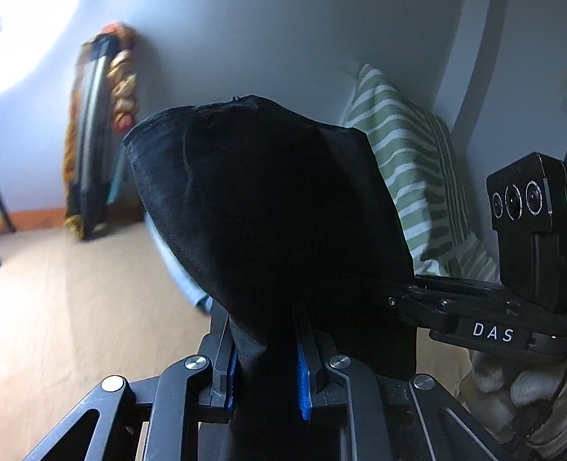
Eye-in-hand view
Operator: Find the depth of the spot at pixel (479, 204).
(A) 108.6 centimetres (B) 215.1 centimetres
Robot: A
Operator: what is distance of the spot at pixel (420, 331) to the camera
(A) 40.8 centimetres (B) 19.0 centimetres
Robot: A
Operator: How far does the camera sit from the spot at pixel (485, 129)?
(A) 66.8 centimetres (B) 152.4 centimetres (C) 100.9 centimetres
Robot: C
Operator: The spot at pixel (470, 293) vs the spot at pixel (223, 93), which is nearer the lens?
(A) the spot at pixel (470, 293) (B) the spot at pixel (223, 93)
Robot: A
